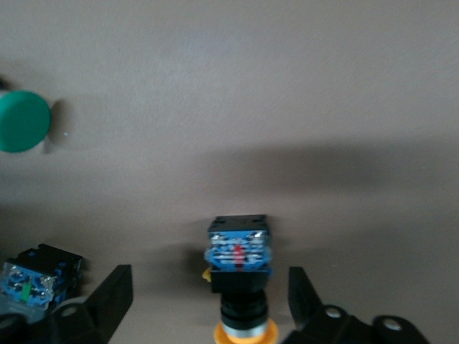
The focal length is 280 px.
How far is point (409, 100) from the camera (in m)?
0.156
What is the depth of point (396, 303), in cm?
17.5
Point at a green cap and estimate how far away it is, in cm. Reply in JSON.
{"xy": [24, 111], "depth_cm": 15.7}
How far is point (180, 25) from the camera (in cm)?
16.2
